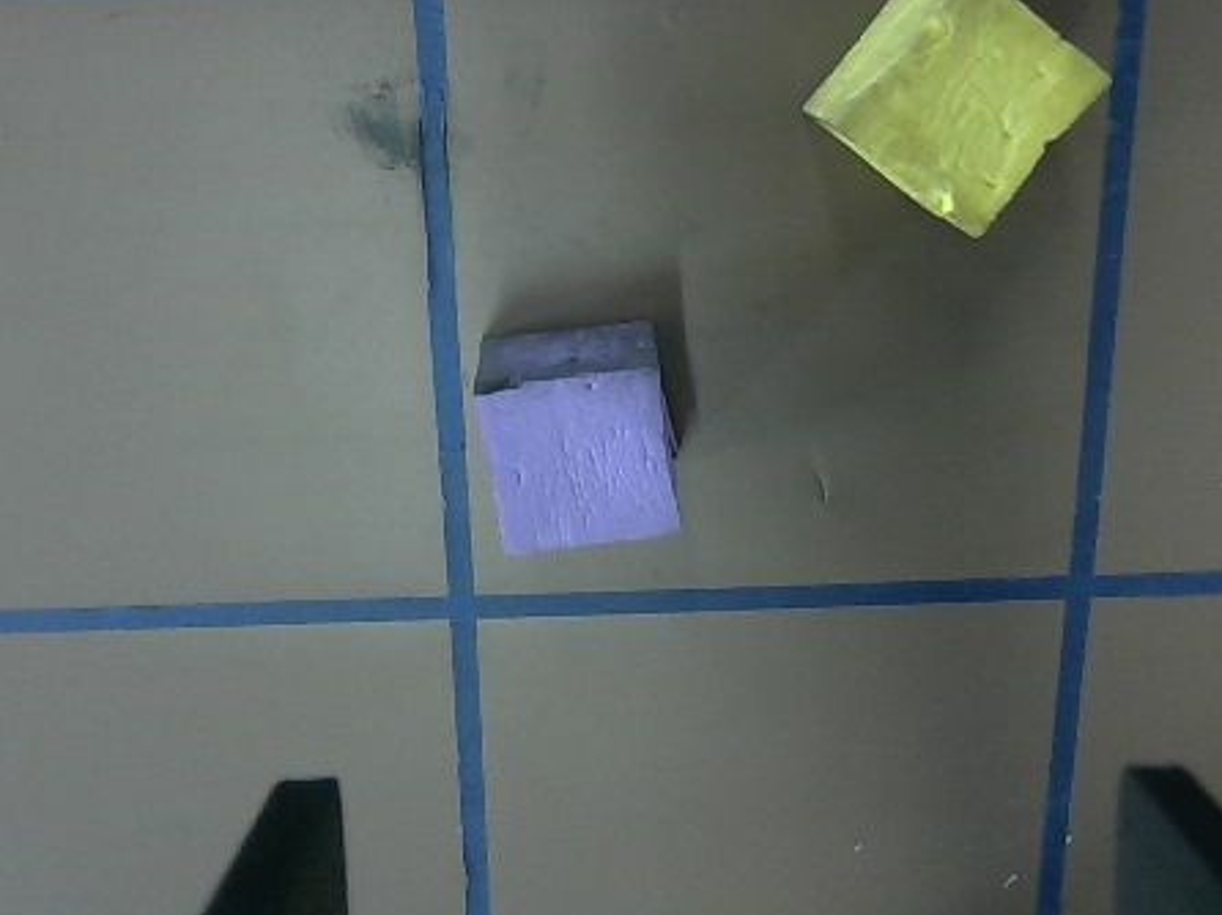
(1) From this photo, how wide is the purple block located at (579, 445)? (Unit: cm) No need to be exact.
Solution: about 6 centimeters
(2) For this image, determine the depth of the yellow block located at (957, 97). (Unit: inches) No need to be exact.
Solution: about 15 inches
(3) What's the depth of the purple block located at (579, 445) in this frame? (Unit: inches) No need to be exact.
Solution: about 16 inches
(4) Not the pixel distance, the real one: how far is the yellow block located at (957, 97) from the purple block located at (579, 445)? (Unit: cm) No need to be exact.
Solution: about 16 centimeters
